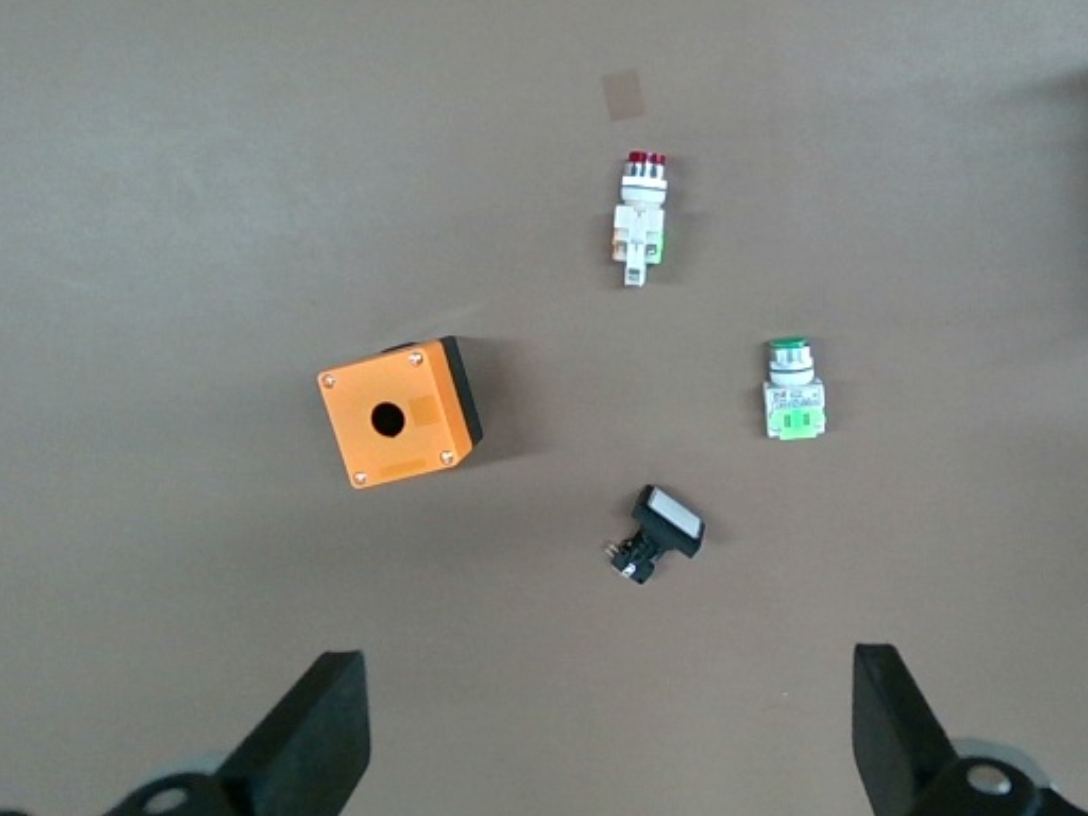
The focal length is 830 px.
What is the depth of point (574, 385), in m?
0.562
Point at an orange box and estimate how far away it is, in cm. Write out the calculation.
Pixel: (398, 404)
Opposite edges: (337, 433), (469, 393)
Size in the image = sqrt((469 - 337)**2 + (433 - 393)**2) = 138 px
Actual size ~ 8.4 cm
Depth = focal length * actual size / size in the image = 830 * 8.4 / 138 = 50.5 cm
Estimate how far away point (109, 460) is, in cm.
58.2
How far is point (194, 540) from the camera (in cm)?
59.0
